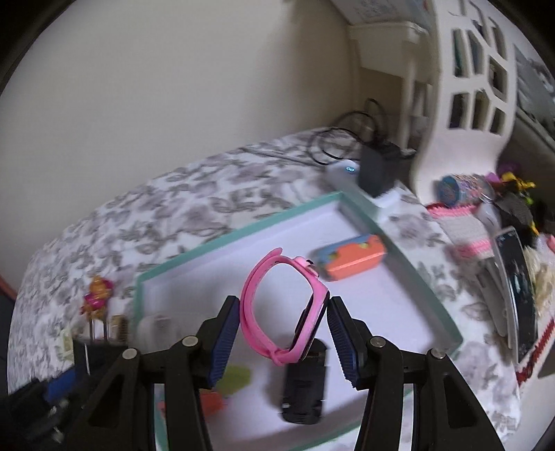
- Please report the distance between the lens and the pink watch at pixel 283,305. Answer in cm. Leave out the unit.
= 21.3
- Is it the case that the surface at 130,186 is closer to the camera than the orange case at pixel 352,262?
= Nope.
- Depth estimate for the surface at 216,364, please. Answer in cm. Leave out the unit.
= 7.3
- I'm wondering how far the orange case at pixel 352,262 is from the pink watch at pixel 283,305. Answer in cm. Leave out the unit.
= 8.3
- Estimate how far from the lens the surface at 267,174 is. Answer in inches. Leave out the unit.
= 14.3
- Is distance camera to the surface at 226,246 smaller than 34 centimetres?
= Yep.
